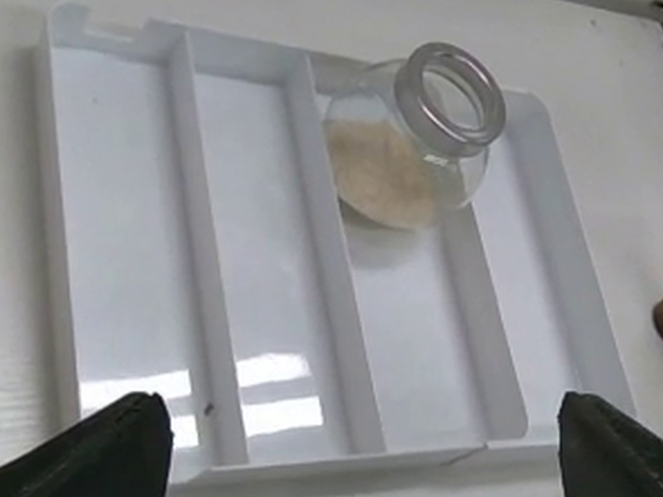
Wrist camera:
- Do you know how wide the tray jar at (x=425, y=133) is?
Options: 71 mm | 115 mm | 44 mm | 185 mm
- 115 mm
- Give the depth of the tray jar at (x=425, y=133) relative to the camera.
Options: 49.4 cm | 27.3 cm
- 49.4 cm
